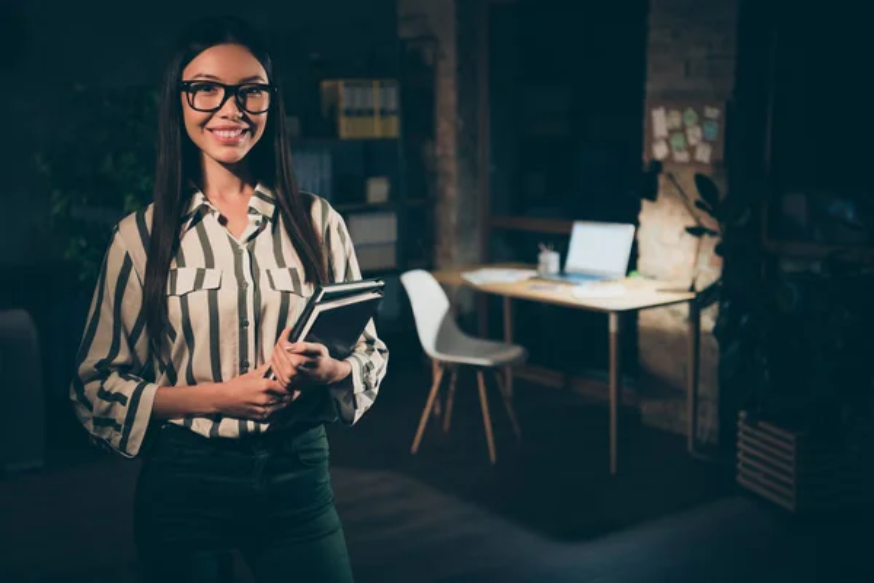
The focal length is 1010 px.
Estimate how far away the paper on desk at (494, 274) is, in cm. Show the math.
Edge pixels: (462, 277), (536, 272)
Actual size ≈ 39.4 cm
Size in pixels = √((536 − 462)² + (277 − 272)²) = 74 px
Depth = focal length × actual size / size in pixels = 1010 × 39.4 / 74 = 537.8 cm
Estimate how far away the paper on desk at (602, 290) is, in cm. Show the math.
Edge pixels: (571, 291), (626, 289)
Actual size ≈ 26.1 cm
Size in pixels = √((626 − 571)² + (291 − 289)²) = 55 px
Depth = focal length × actual size / size in pixels = 1010 × 26.1 / 55 = 479.3 cm
